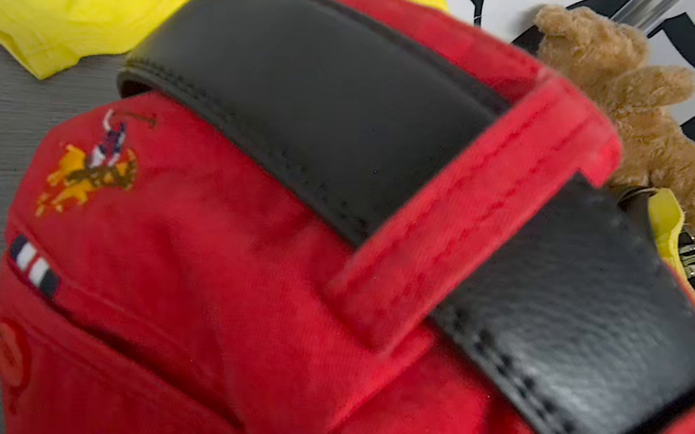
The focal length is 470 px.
What's the z-distance of the spot at (487, 194) from the camera? Use inches. 2.7 in
Based on this photo, what's the distance between the spot at (449, 127) and the spot at (578, 210)? Use inches. 0.8 in
What's the distance from my viewpoint to the spot at (531, 268)? Use inches. 2.6 in
Q: distance between the spot at (305, 113) and the spot at (487, 194)? Use inches. 1.2 in
need distance the spot at (611, 210) to the spot at (531, 268)
Use inches. 0.6 in
Can you tell how far the spot at (611, 210) is from the camera? Use inches. 2.8 in
The spot at (395, 96) closer than 6 in to the lens? Answer yes or no. yes
The spot at (449, 127) is how far from the camera? Use inches. 2.9 in
